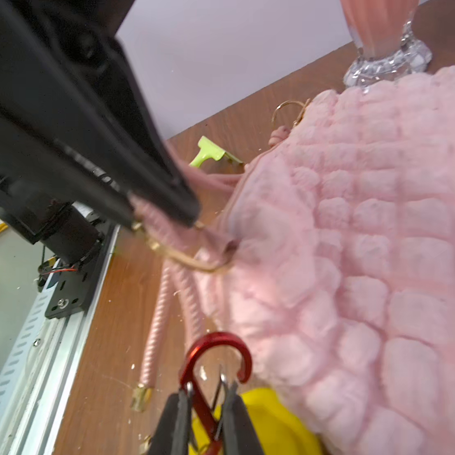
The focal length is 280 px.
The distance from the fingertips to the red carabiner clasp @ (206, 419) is 7mm.
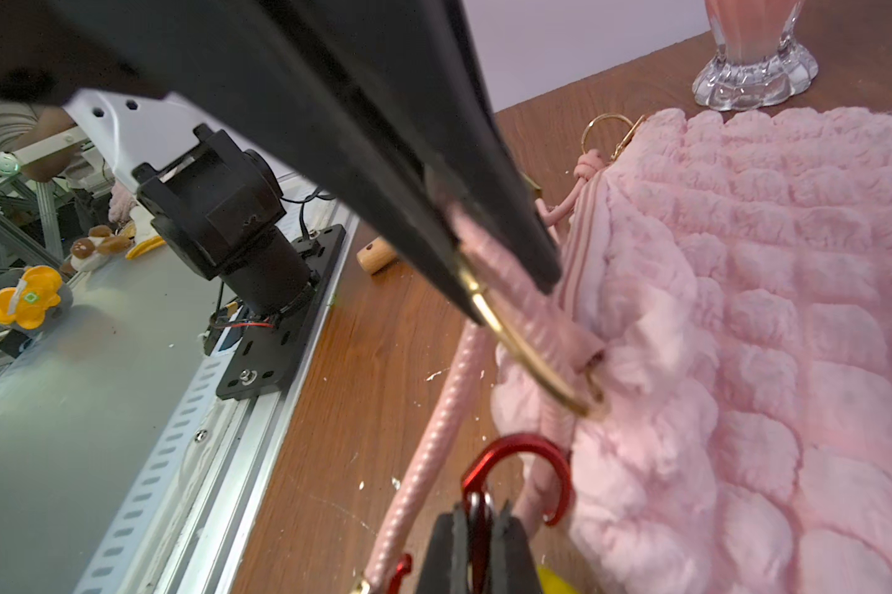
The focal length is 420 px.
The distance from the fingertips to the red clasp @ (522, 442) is 21mm.
